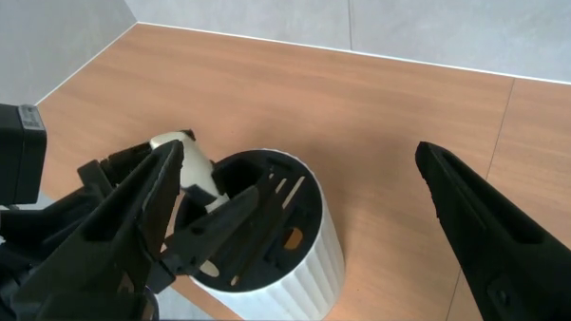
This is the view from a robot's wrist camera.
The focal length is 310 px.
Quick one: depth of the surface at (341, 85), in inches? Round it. roughly 28 in
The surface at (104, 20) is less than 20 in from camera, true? no
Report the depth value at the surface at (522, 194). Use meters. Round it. roughly 0.47 m
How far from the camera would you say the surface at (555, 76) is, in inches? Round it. roughly 22 in
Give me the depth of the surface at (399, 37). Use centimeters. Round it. roughly 65 cm
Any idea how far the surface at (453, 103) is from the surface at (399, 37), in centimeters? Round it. roughly 18 cm
